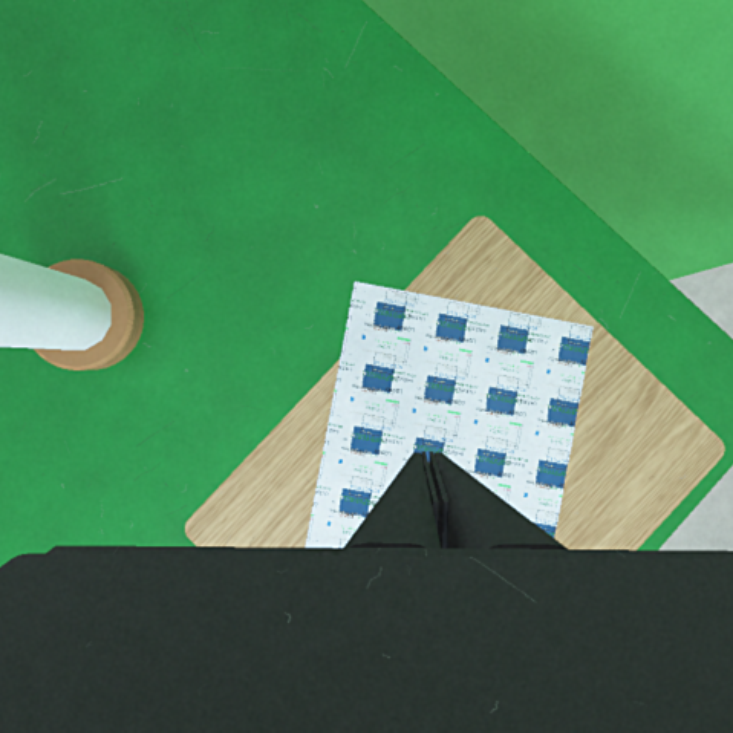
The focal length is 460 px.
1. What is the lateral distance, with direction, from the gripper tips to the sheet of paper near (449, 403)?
4.6 cm right
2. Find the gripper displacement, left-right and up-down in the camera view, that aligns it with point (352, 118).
3.7 cm left; 19.0 cm up
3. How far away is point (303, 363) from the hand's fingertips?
29.8 cm
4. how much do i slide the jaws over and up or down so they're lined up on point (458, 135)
5.4 cm right; 17.6 cm up
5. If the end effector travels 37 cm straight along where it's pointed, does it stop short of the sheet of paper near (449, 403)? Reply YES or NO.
NO
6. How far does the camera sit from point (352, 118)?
39.6 cm
